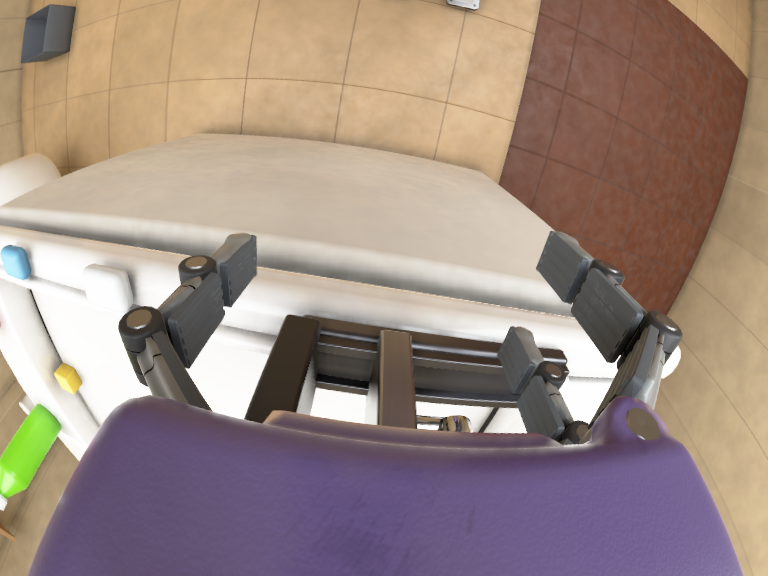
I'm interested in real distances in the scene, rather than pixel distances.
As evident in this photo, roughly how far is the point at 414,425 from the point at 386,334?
66 millimetres

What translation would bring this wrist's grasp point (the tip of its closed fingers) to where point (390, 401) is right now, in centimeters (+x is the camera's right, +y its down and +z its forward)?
(-0.2, 6.1, 0.6)

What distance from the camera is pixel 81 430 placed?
14.92 inches

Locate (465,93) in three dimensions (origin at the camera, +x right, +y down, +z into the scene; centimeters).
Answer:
(25.0, -59.6, 85.6)

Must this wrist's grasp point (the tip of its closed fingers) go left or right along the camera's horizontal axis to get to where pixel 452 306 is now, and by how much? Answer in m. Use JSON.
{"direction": "right", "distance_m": 0.046}

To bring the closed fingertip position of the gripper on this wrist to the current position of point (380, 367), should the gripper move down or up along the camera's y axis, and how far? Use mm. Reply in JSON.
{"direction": "down", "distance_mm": 48}

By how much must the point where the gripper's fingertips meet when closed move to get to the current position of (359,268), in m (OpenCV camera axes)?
(-0.027, -0.012, 0.142)

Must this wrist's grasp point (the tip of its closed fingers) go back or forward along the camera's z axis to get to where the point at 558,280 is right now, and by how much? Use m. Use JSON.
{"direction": "back", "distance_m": 0.024}

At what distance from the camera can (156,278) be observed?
20.9 cm

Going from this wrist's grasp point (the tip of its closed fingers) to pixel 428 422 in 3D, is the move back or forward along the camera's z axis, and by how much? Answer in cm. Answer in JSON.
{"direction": "forward", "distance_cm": 2.8}

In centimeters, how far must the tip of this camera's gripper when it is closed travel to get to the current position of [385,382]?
5.6

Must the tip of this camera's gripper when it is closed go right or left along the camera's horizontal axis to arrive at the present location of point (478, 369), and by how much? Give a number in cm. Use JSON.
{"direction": "right", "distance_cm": 5.8}

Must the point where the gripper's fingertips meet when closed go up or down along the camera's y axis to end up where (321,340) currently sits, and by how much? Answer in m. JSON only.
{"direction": "down", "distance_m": 0.038}

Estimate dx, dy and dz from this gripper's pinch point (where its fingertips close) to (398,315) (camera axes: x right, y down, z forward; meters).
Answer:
(0.005, 0.024, 0.077)

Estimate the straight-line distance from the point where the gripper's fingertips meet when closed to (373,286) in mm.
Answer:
99

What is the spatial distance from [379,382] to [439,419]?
0.151ft

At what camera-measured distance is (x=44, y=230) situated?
26.0 cm

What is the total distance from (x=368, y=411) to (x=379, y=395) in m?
0.043

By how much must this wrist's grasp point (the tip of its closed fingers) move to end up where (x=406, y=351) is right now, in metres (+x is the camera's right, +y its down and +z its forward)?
(0.008, 0.042, 0.040)

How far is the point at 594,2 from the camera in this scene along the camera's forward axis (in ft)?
2.048
